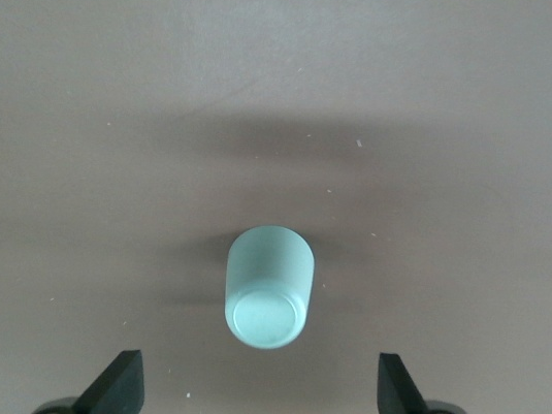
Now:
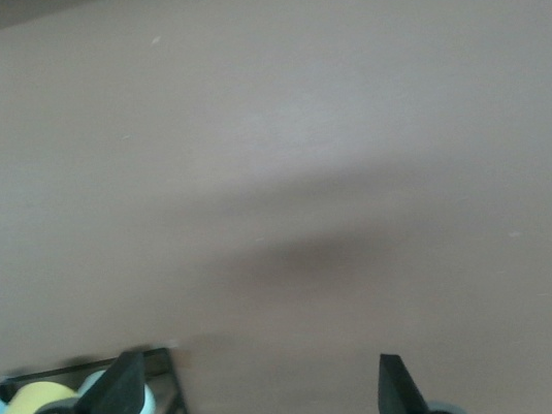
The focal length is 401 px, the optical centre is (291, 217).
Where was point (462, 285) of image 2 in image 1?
[273, 197]
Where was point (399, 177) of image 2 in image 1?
[215, 7]
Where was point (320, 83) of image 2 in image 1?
out of view
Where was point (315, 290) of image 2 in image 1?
[64, 149]
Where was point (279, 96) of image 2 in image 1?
out of view
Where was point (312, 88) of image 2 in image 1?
out of view
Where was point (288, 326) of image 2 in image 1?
[21, 191]
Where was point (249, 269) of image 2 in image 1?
out of view
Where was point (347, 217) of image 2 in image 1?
[125, 49]
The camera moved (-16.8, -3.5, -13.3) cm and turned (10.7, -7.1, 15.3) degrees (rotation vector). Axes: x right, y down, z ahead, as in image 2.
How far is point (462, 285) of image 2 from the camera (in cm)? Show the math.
Match in image 1: (273, 197)
Lens distortion: small
Without the rotation = (273, 197) rotated by (-10.7, 7.1, -15.3) degrees = (328, 270)
Shift in x = 328 - 462 = -134 px
Pixels from centre = 328 - 291 = 37 px
Depth = (focal length * move right - pixels from centre * move ahead) / shift = (401 * (-16.8) - 37 * (-13.3)) / (-134) = (-6736.8 - (-492.1)) / (-134) = -6244.7 / (-134) = 46.6 cm
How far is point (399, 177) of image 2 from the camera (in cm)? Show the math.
Match in image 1: (215, 7)
Lens distortion: small
Without the rotation = (215, 7) rotated by (-10.7, 7.1, -15.3) degrees = (230, 116)
Shift in x = 230 - 399 = -169 px
Pixels from centre = 230 - 291 = -61 px
Depth = (focal length * move right - pixels from centre * move ahead) / shift = (401 * (-16.8) - (-61) * (-13.3)) / (-169) = (-6736.8 - 811.3) / (-169) = -7548.1 / (-169) = 44.7 cm
